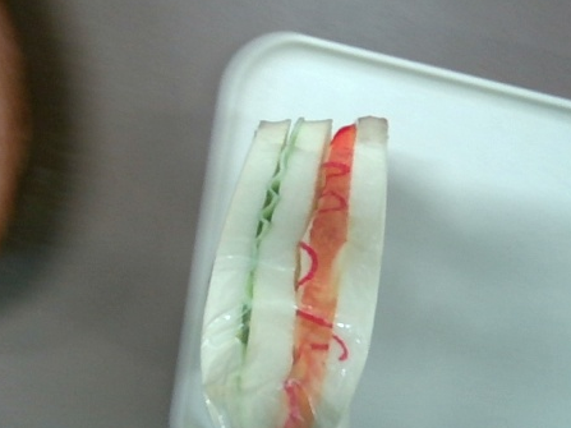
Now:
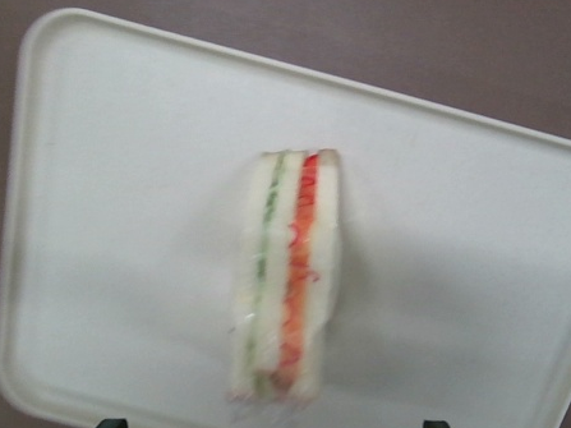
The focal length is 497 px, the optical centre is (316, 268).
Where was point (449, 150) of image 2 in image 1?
out of view
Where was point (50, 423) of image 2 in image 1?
out of view
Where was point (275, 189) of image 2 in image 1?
moved
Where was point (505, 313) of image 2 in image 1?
out of view
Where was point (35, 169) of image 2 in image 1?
[215, 211]
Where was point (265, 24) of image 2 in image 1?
[508, 40]
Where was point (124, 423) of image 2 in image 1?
on the gripper
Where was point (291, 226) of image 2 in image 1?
moved
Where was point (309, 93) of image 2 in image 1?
[557, 124]
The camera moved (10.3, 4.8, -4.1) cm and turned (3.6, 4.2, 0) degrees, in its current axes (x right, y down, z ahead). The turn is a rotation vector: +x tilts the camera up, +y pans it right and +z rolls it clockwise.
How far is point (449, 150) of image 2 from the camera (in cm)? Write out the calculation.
In image 1: out of view, so can't triangulate
Estimated depth ≈ 29.5 cm
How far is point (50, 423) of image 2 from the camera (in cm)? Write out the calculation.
In image 1: out of view, so can't triangulate
Estimated depth ≈ 36.2 cm
